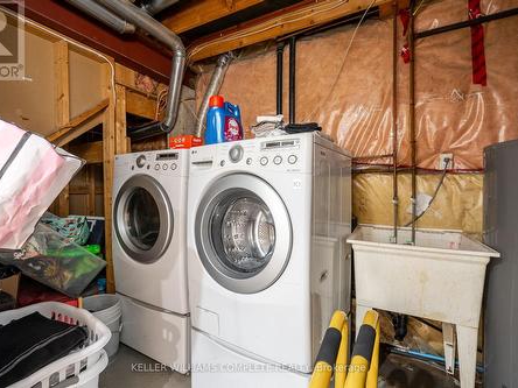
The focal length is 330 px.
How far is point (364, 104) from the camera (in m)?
1.73
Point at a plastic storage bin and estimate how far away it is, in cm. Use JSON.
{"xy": [54, 261], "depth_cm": 152.4}
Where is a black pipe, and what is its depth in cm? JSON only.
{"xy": [292, 78], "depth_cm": 192.0}
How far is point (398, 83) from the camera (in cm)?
165.7
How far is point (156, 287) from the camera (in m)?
1.48
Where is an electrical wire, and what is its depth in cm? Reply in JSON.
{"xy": [434, 194], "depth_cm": 159.0}
